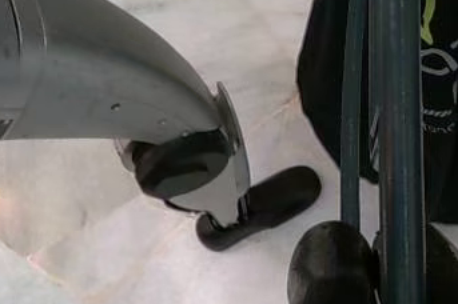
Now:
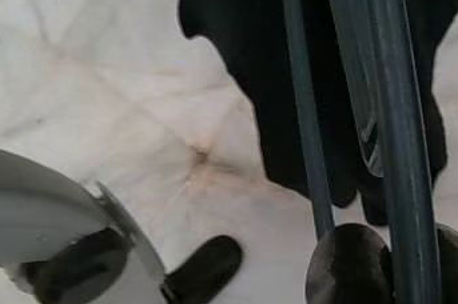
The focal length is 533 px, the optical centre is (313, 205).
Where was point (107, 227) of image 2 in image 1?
[217, 129]
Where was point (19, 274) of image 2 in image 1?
[126, 149]
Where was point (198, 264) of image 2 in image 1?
[275, 187]
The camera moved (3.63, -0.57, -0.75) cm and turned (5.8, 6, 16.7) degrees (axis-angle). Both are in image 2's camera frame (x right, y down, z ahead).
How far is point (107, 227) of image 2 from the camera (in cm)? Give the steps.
Match in image 1: (217, 129)
Lens distortion: small
With the camera's turn undone = (217, 129) rotated by (-5.8, -6, -16.7) degrees = (149, 221)
Disparity in x = 149 − 107 = 42 px
Pixels from centre = 149 − 313 = -164 px
Depth = (focal length × move right − pixels from centre × move ahead) ÷ disparity = (533 × 3.63 − (-164) × (-0.75)) ÷ 42 = (1934.79 − 123) ÷ 42 = 1811.79 ÷ 42 = 43.1 cm
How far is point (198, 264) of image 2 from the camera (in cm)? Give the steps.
Match in image 1: (275, 187)
Lens distortion: small
With the camera's turn undone = (275, 187) rotated by (-5.8, -6, -16.7) degrees = (223, 260)
Disparity in x = 223 − 198 = 25 px
Pixels from centre = 223 − 313 = -90 px
Depth = (focal length × move right − pixels from centre × move ahead) ÷ disparity = (533 × 3.63 − (-90) × (-0.75)) ÷ 25 = (1934.79 − 67.5) ÷ 25 = 1867.29 ÷ 25 = 74.7 cm
